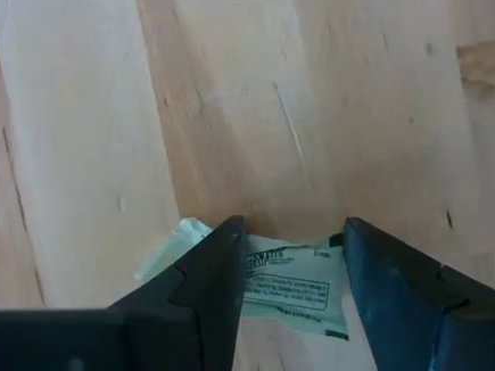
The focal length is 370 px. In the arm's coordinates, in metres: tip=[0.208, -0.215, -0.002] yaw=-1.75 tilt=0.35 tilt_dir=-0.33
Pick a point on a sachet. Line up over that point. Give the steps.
Sachet: pixel (288, 285)
Where the gripper would land: (296, 234)
Offset right in the image ≈ -0.004 m
Offset up in the image ≈ -0.014 m
Image right, in the arm's axes = (cos(yaw), sin(yaw)) = (cos(-1.75), sin(-1.75)) = (-0.178, -0.984)
Image up, in the arm's axes = (-sin(yaw), cos(yaw)) = (0.984, -0.178)
Move = offset right × image right + offset up × image up = -0.004 × (-0.178, -0.984) + (-0.014) × (0.984, -0.178) = (-0.013, 0.006) m
Target = tip + move = (0.208, -0.215) + (-0.013, 0.006) = (0.195, -0.209) m
Length of the move = √((-0.013)² + 0.006²) = 0.014 m
Lined up to begin with (within 0.02 m)? 0.014 < 0.02, so yes
